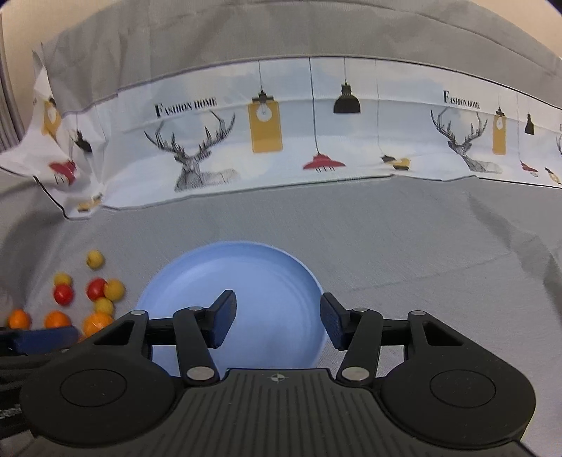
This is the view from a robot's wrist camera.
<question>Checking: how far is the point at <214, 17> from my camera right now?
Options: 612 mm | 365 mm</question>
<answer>365 mm</answer>
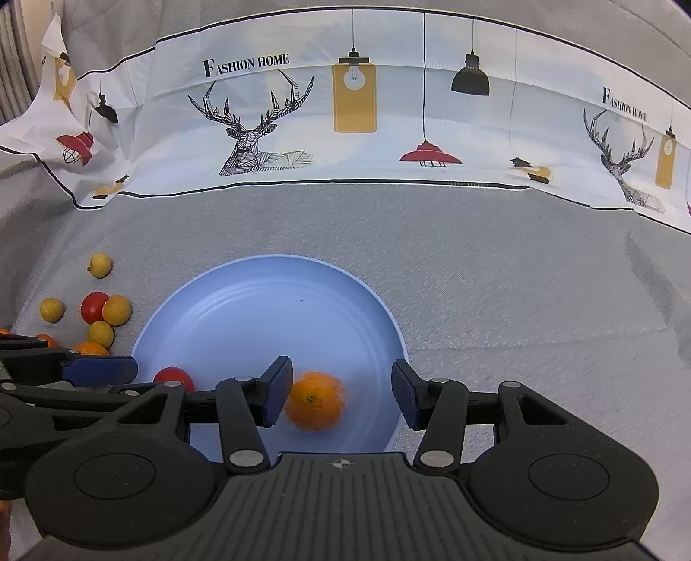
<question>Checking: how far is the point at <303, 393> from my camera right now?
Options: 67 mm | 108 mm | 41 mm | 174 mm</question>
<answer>174 mm</answer>
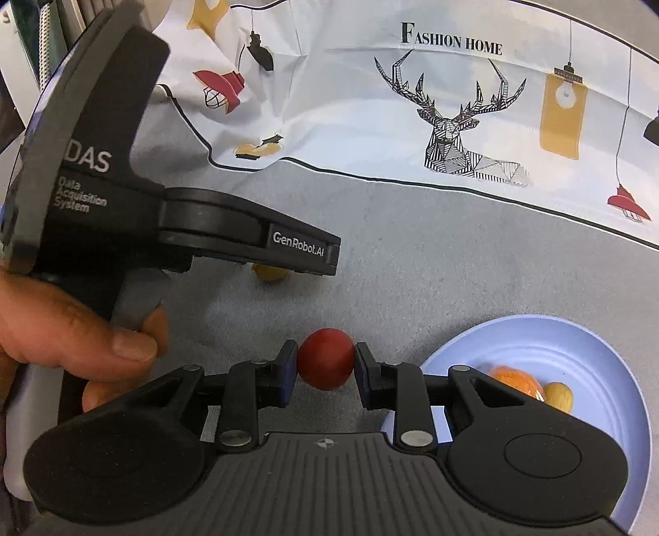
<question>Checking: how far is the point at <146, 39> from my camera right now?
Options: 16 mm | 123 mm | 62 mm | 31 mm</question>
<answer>62 mm</answer>
